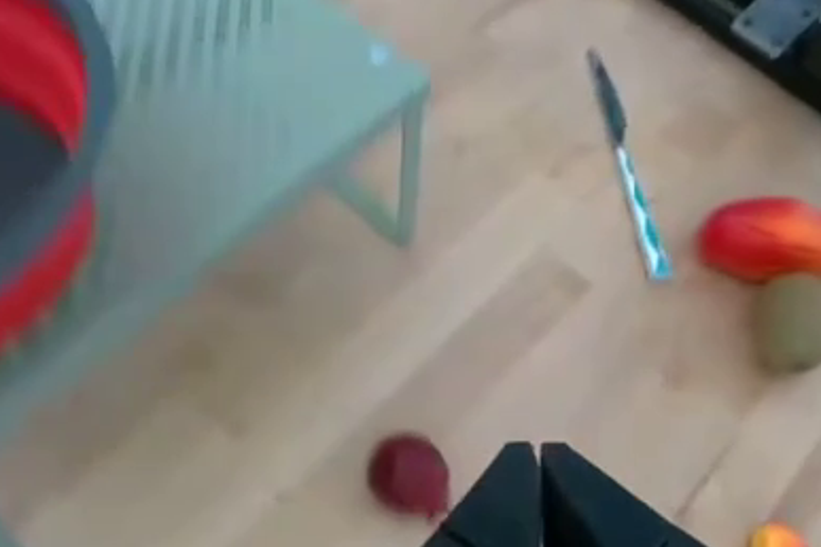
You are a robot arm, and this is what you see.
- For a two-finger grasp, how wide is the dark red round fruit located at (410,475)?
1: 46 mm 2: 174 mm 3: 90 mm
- 1
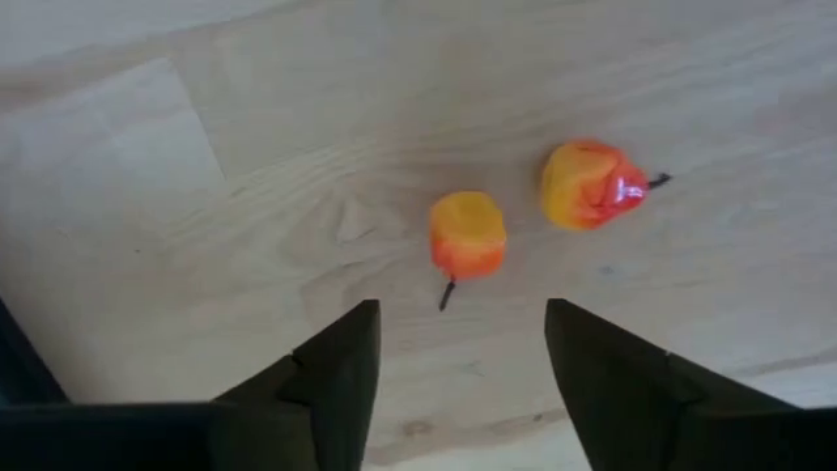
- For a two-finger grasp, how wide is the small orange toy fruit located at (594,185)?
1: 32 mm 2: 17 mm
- 1
